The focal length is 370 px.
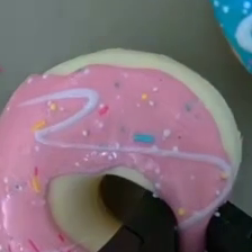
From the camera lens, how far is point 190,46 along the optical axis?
0.373 feet

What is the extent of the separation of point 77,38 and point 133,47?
19mm

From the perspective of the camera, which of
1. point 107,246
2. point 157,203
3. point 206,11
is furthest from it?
point 206,11

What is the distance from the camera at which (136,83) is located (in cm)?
8.8

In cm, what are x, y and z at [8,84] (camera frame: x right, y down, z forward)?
(-4.1, -1.4, 13.1)

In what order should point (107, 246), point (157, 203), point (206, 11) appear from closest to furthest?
point (107, 246) < point (157, 203) < point (206, 11)

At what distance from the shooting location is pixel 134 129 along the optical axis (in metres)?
0.09

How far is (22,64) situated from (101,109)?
0.05 m

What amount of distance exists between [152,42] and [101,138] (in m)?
0.04

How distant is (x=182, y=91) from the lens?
0.09 m

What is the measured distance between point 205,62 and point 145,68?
0.03m

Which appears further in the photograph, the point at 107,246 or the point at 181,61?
the point at 181,61

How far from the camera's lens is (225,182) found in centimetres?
8.6

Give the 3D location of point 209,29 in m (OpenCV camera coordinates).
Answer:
(0.026, -0.029, 0.111)

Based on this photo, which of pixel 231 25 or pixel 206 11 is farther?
pixel 206 11

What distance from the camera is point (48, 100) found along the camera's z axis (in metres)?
0.09

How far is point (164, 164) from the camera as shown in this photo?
86 mm

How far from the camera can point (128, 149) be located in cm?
8.8

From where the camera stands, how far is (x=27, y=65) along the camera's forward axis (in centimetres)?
12.8

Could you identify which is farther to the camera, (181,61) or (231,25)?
(181,61)

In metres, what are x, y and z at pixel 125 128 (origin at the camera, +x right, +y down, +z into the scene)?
(0.000, 0.001, 0.088)
